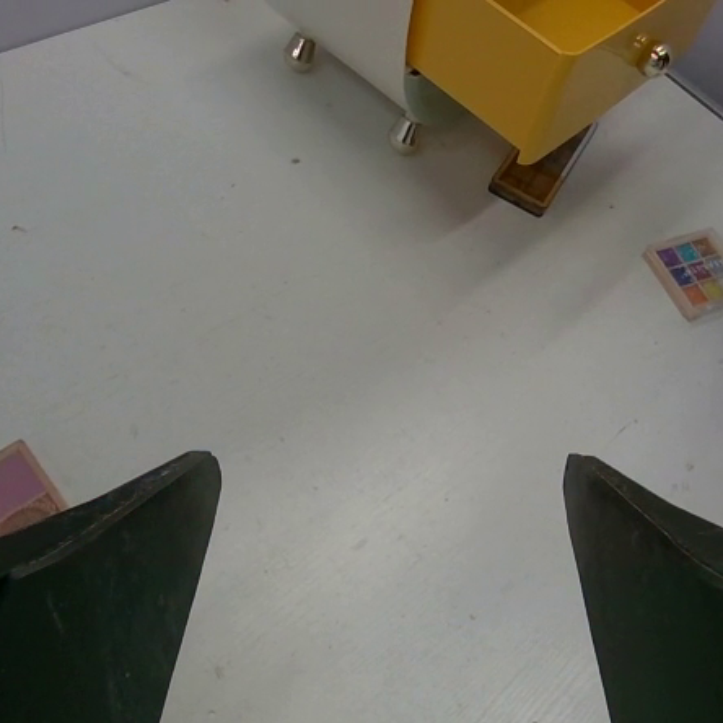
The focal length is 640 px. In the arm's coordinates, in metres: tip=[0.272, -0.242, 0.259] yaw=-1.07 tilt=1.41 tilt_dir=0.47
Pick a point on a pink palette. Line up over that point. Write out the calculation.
Pink palette: at (5, 492)
Going straight down, the gripper lands at: (325, 637)
Gap right in the picture: about -0.186 m
Gap up in the picture: about 0.069 m
Picture right, in the arm's axes = (cos(yaw), sin(yaw)) = (cos(-1.07), sin(-1.07)) = (0.480, -0.877)
Picture up, in the arm's axes = (-sin(yaw), cos(yaw)) = (0.877, 0.480)
Move = gap right * picture right + gap up * picture up = -0.186 * (0.480, -0.877) + 0.069 * (0.877, 0.480) = (-0.029, 0.196) m
Target = tip + move = (0.272, -0.242) + (-0.029, 0.196) = (0.243, -0.046) m
Length of the move = sqrt((-0.029)^2 + 0.196^2) = 0.198 m
Lined up before the move (within 0.02 m)? 0.198 >= 0.02, so no
